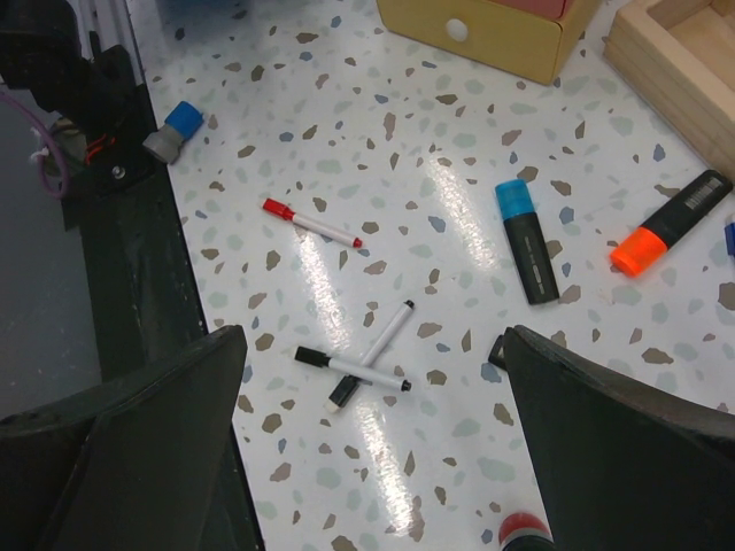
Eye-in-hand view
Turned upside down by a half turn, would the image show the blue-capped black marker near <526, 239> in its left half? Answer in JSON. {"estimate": "yes"}
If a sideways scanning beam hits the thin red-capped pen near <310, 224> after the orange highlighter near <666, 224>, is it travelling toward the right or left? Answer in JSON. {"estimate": "left"}
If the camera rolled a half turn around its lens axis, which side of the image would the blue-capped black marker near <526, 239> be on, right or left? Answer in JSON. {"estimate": "left"}
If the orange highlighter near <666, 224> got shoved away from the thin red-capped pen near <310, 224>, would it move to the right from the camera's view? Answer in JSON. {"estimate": "yes"}
